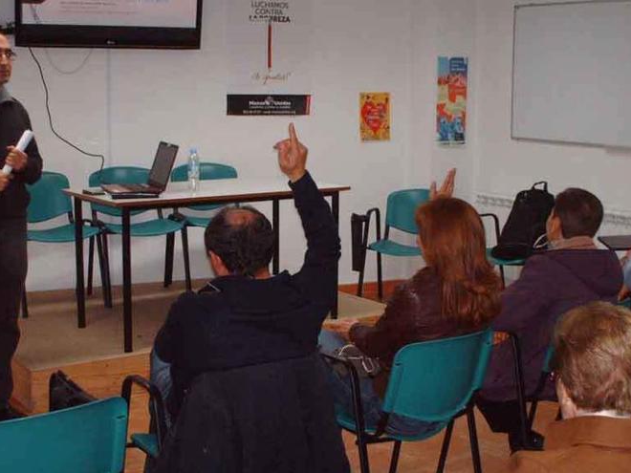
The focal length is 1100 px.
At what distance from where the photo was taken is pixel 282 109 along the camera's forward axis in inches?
285

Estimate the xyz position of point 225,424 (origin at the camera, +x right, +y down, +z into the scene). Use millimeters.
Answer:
(-224, 467, 2731)

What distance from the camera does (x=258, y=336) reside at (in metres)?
2.76

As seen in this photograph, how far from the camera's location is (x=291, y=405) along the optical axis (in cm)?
280

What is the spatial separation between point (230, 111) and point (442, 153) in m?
1.53

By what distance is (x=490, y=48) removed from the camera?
7532 mm

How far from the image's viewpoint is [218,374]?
2737 millimetres

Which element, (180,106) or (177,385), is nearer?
(177,385)

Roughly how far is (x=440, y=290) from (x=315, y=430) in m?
0.80

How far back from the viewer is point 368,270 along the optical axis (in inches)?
305

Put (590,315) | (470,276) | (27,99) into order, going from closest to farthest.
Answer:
(590,315), (470,276), (27,99)

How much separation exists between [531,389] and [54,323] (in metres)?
2.85

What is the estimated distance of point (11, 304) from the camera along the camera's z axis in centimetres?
463

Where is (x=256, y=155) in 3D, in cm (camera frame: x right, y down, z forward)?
(-39, -53, 722)

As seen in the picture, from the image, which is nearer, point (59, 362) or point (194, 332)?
point (194, 332)

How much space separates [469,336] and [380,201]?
4247 millimetres

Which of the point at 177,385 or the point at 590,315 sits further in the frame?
the point at 177,385

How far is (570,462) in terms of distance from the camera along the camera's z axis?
1.93m

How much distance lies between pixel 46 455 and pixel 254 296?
62 cm

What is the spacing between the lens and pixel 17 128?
4.55 m

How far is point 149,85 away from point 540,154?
8.48ft

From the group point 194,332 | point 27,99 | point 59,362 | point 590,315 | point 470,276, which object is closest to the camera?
point 590,315

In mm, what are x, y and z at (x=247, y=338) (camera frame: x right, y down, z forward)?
(-170, 255, 2745)
